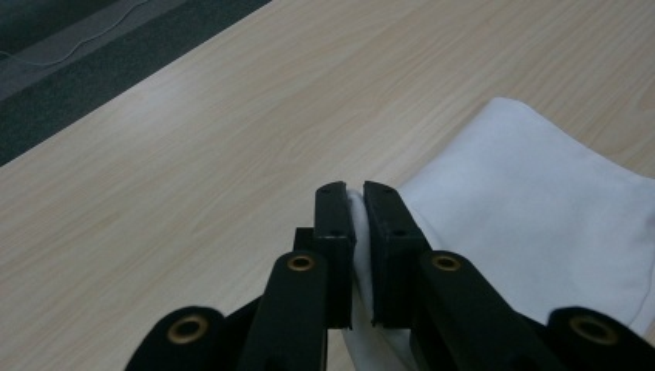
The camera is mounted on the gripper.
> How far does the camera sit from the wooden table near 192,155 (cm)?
Around 29cm.
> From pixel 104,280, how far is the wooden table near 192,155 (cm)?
approx 12cm
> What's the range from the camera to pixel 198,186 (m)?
0.28m, roughly.
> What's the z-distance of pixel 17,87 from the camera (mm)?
1215mm.
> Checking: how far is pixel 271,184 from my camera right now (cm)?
Roughly 28cm from the viewpoint.
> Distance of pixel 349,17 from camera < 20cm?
no
